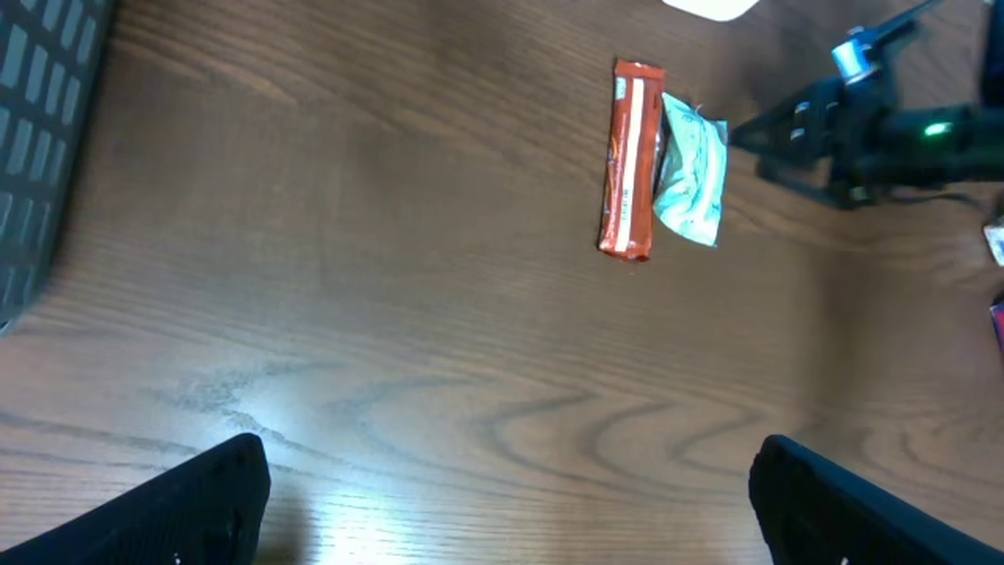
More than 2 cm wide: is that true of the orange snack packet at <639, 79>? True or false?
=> true
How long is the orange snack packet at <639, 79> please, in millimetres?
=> It's 174 mm long.
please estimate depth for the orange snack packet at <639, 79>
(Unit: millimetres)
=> Roughly 453 mm from the viewpoint.
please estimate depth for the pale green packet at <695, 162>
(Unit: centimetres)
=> I'd say 45.2 cm.
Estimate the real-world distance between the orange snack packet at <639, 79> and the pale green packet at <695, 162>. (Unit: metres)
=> Looks like 0.090 m.
